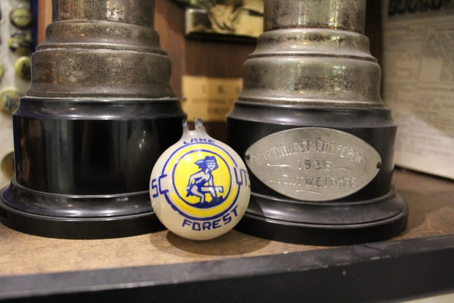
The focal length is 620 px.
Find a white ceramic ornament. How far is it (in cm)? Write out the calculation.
Pixel: (199, 186)
Opposite edges: (194, 119), (204, 239)
Span in pixels = sqrt((204 - 194)^2 + (239 - 119)^2) = 120 px
Real span: about 7.9 cm
Distance from the camera = focal length * real span / span in pixels = 620 * 7.9 / 120 = 40.8 cm
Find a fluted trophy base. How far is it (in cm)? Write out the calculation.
Pixel: (330, 214)
Opposite edges: (228, 123), (404, 228)
Span in pixels = sqrt((404 - 228)^2 + (228 - 123)^2) = 205 px
Real span: about 14.6 cm
Distance from the camera = focal length * real span / span in pixels = 620 * 14.6 / 205 = 44.2 cm
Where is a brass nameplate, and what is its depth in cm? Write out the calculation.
Pixel: (313, 163)
Opposite edges: (245, 159), (380, 165)
Span in pixels = sqrt((380 - 245)^2 + (165 - 159)^2) = 135 px
Real span: about 9.5 cm
Distance from the camera = focal length * real span / span in pixels = 620 * 9.5 / 135 = 43.6 cm
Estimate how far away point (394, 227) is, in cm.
45.1
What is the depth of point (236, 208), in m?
0.42
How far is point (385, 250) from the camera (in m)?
0.41
